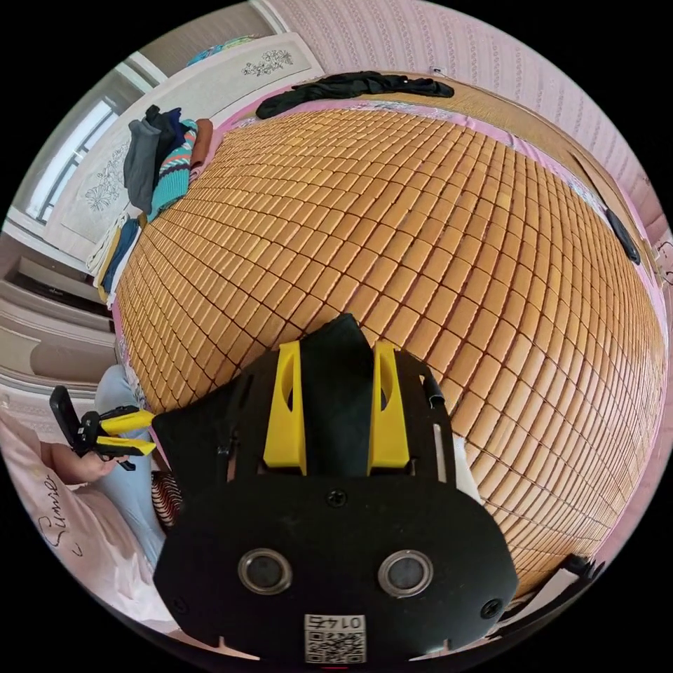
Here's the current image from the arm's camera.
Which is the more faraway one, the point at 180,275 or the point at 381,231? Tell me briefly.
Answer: The point at 180,275, it's more distant.
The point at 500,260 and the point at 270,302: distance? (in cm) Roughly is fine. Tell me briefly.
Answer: They're about 27 centimetres apart.
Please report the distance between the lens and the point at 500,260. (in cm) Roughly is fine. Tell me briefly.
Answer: 16 centimetres or so.
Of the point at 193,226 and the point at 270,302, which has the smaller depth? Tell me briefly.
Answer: The point at 270,302 is nearer.
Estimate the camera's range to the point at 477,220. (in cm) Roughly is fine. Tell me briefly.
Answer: Somewhere near 17 centimetres.
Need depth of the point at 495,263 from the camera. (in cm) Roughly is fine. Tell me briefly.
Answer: That's 16 centimetres.
